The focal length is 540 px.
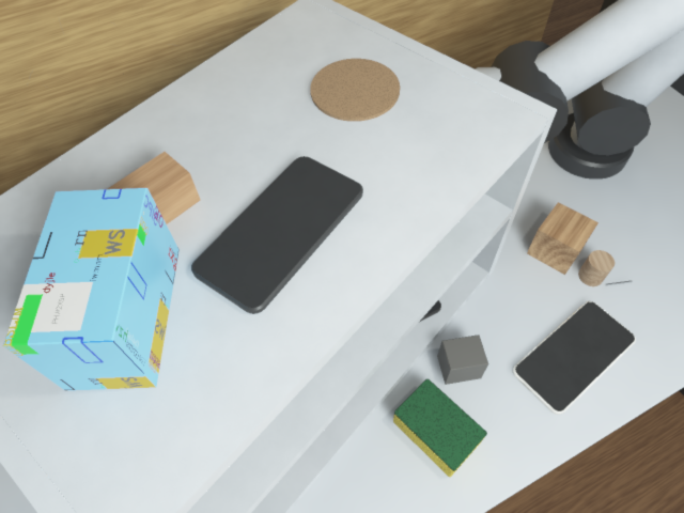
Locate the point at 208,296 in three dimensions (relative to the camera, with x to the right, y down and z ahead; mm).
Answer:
(-103, 31, 415)

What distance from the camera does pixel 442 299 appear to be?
72.4 centimetres

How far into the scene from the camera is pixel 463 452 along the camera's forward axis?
593mm

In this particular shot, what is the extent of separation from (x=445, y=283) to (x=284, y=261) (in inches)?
8.73

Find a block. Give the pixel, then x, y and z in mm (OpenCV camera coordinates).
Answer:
(462, 359), at (144, 123, 640)

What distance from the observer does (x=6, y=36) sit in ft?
2.279

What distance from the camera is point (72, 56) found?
752mm

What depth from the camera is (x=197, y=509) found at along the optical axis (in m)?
0.462

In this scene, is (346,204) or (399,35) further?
(399,35)

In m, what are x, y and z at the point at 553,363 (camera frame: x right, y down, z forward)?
(0.268, 0.136, 0.678)

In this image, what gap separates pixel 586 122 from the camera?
30.22 inches

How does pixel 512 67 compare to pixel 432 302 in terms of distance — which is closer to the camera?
pixel 432 302

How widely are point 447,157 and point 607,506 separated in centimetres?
101.7

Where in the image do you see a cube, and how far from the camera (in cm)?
(561, 237), 72.0 cm

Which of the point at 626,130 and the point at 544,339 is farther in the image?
the point at 626,130

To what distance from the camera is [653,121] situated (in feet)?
3.007

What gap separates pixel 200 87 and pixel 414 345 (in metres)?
0.400

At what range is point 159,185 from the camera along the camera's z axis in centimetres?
43.1

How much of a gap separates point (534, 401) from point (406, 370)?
0.161 m

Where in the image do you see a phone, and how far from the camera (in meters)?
[277,234], 0.435 meters
